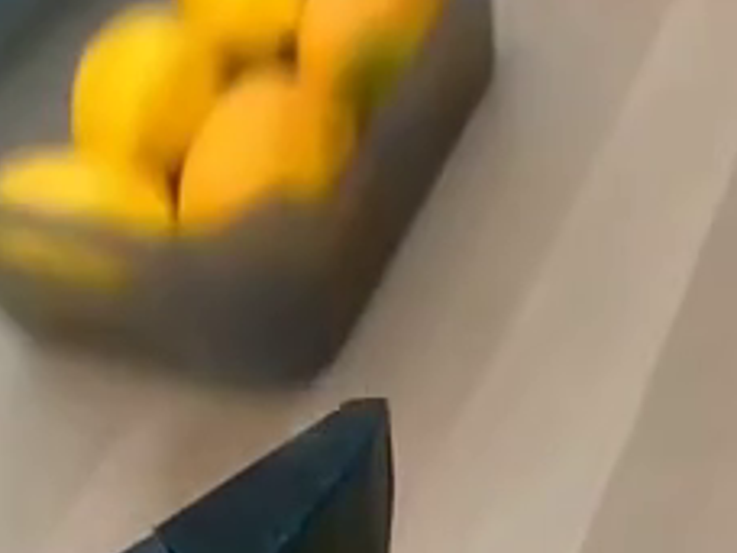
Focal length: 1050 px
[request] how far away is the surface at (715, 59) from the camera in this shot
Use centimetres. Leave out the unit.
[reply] 37.0
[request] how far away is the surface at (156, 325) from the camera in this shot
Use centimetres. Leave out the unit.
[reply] 30.0
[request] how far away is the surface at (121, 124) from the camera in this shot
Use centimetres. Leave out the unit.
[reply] 33.9
